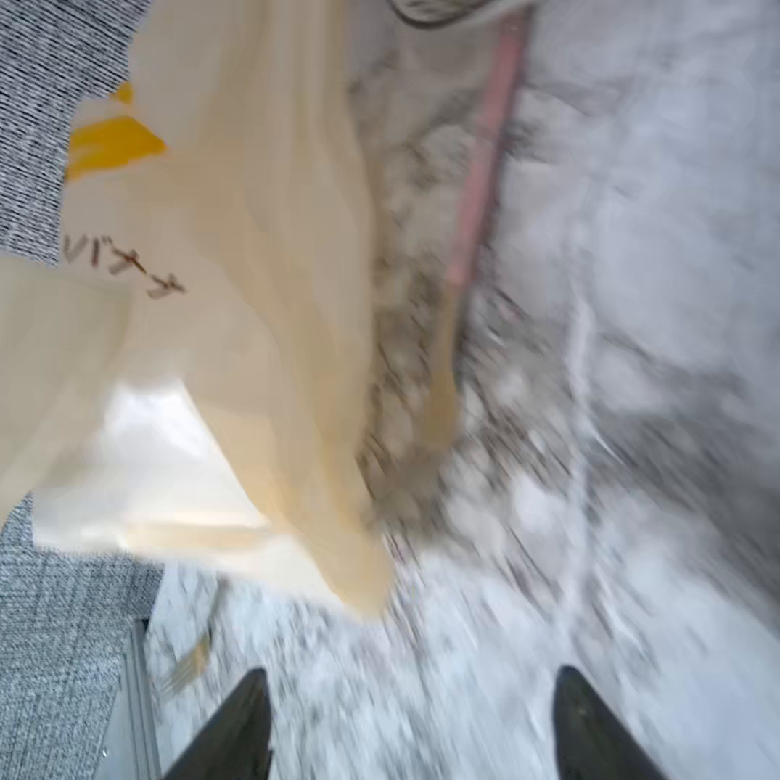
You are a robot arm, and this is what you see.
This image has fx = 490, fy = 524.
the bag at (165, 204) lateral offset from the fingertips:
Left by 8.9 cm
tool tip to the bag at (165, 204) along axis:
12.4 cm
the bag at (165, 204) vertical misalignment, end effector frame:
Up by 7.5 cm
